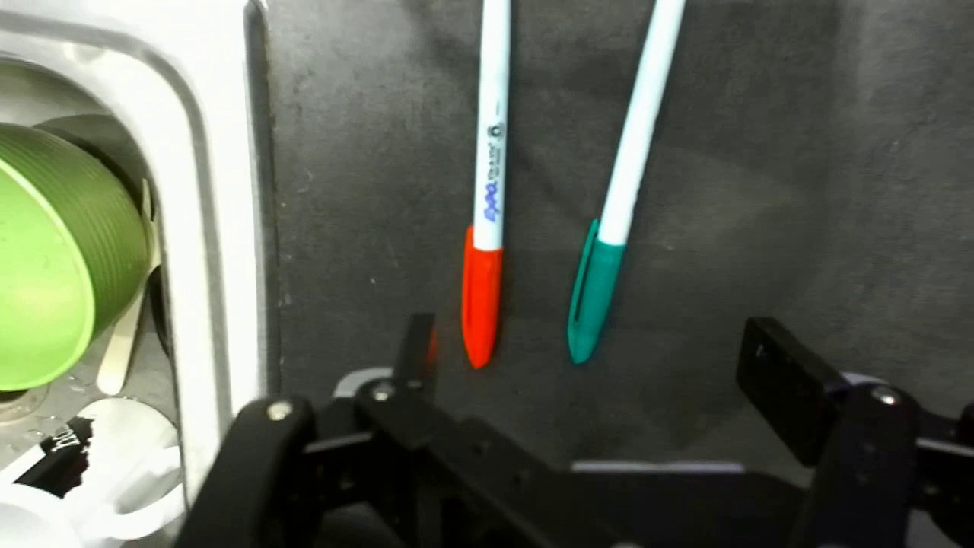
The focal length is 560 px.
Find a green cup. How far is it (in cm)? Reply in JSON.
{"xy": [72, 233], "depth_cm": 27.4}
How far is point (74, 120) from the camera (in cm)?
32.7
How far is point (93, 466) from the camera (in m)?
0.355
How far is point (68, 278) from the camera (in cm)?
29.9
